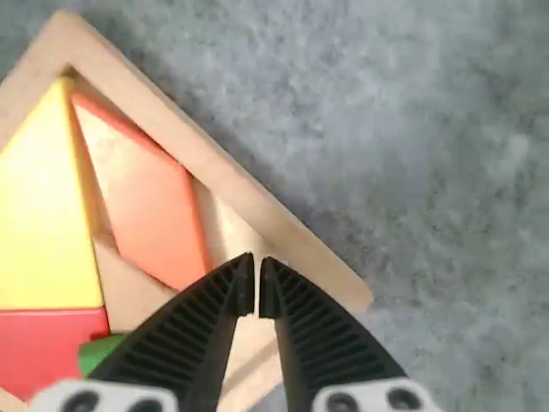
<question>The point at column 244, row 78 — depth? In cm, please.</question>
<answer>11.3cm.</answer>
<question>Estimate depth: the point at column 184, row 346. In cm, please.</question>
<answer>8.7cm.</answer>
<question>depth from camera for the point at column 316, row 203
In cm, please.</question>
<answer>12.5cm.</answer>
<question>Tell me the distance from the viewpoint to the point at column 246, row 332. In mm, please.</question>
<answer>135mm.</answer>
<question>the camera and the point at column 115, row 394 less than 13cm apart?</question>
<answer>Yes.</answer>
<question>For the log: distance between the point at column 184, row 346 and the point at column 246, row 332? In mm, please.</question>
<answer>51mm.</answer>
